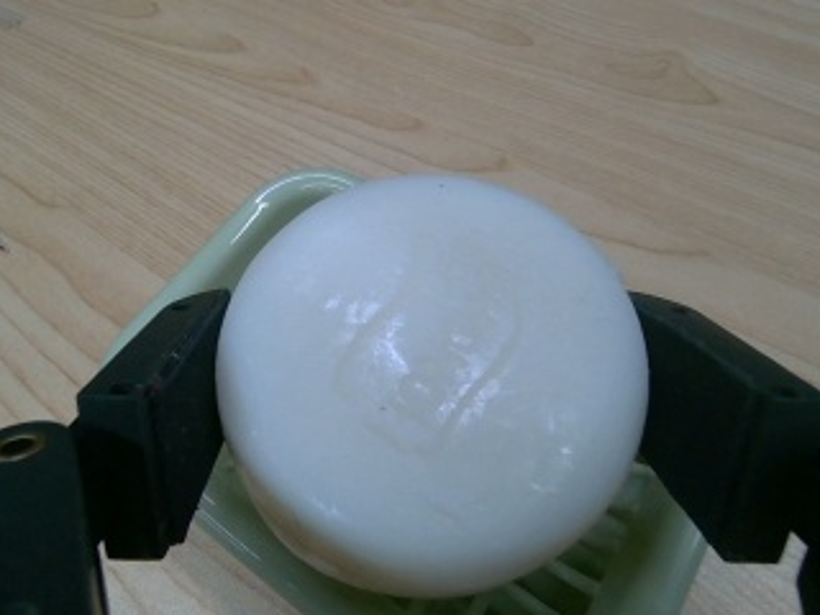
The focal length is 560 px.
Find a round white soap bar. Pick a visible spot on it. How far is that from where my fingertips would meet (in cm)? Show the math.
Where the fingertips would meet: pixel (419, 339), depth ≈ 11.2 cm
Round white soap bar: pixel (434, 365), depth ≈ 7.6 cm
Ahead = object depth - fingertip depth = 7.6 - 11.2 = -3.6 cm
Right of the fingertips ≈ -0.1 cm
Down from the fingertips ≈ 0.1 cm
Straight-line distance = √(ahead² + right² + down²) = √((-3.6)² + (-0.1)² + 0.1²) = 3.6 cm
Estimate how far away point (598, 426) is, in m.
0.073
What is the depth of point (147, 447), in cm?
6.7
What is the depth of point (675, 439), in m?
0.081
